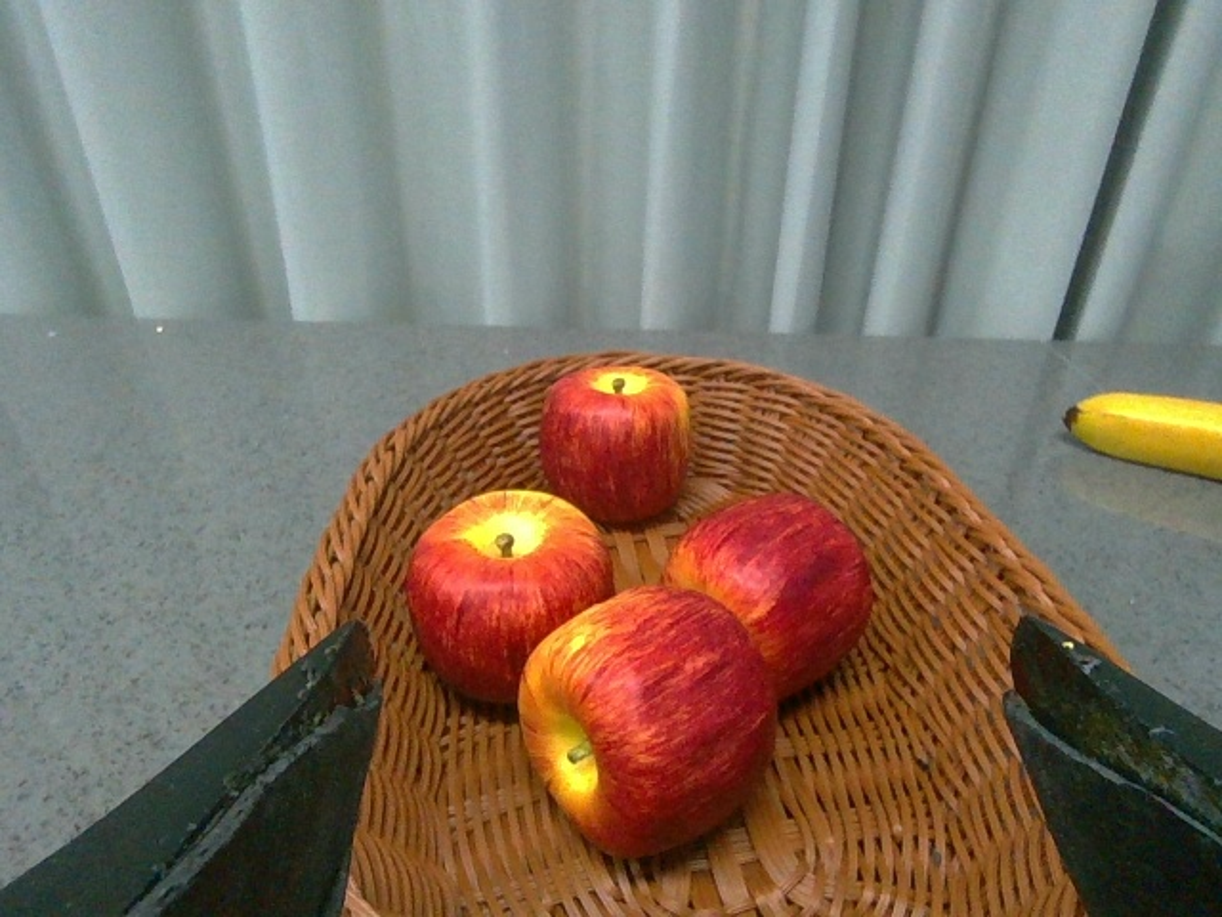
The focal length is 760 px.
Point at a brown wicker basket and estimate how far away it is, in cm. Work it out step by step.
Location: (892, 807)
Endpoints: (285, 634), (1102, 634)
Size in pixels = 1102 - 285 = 817 px
Actual size ≈ 24.1 cm
Depth = focal length · actual size / size in pixels = 760 · 24.1 / 817 = 22.4 cm
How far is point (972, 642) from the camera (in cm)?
25.8
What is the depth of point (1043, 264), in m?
0.611
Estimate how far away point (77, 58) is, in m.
0.543
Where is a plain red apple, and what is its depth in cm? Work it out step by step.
Location: (646, 702)
Endpoints: (586, 610), (715, 825)
Size in pixels = √((715 - 586)² + (825 - 610)²) = 251 px
Actual size ≈ 6.6 cm
Depth = focal length · actual size / size in pixels = 760 · 6.6 / 251 = 20.0 cm
